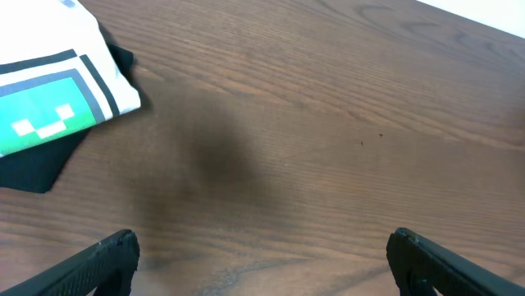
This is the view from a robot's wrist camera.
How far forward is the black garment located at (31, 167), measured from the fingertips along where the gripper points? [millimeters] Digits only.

115

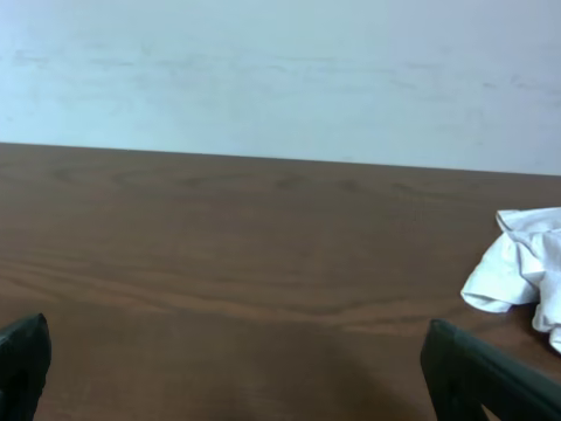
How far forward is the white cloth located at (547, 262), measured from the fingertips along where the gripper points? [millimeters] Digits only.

204

